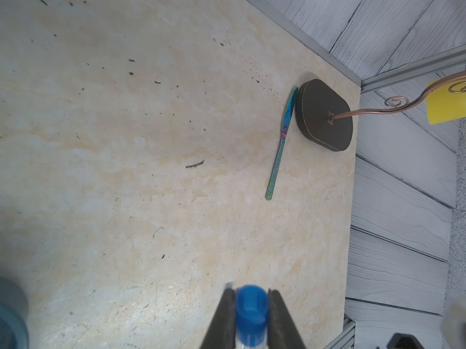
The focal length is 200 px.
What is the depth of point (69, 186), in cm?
19.8
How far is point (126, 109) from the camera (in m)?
0.224
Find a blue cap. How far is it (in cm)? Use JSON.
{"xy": [251, 308], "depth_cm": 8.2}
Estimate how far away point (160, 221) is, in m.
0.255
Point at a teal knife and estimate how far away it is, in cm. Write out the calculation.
Position in the image: (280, 144)
Edges: (267, 199), (294, 88)
Span in pixels = sqrt((294 - 267)^2 + (199 - 88)^2) = 114 px
Actual span: about 21.8 cm
Depth = focal length * actual span / span in pixels = 200 * 21.8 / 114 = 38.2 cm
